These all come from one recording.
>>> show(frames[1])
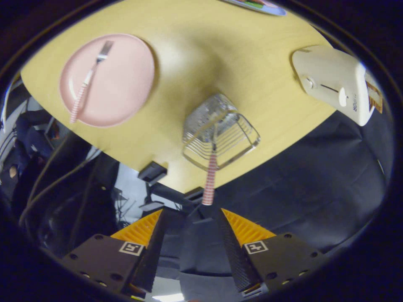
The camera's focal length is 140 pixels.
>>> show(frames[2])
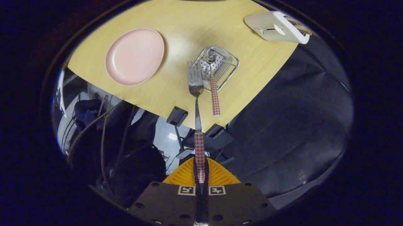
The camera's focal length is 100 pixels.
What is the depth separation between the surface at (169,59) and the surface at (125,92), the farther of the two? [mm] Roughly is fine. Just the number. 38
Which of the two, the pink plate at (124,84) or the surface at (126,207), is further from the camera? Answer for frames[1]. surface at (126,207)
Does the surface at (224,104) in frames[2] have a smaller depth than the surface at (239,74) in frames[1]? No.
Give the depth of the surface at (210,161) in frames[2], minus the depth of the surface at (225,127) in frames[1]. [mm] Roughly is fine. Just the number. -146
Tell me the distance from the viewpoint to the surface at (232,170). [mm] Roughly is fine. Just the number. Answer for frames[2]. 835
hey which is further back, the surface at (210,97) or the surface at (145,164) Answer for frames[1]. surface at (145,164)
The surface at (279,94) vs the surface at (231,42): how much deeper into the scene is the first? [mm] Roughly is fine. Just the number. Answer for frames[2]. 374
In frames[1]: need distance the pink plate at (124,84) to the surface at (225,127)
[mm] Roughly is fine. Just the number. 216
